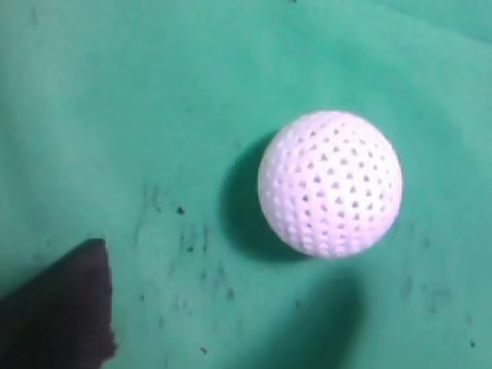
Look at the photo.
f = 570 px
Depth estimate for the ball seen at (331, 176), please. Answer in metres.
roughly 0.145 metres
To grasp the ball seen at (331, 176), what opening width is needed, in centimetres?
roughly 3.8 centimetres
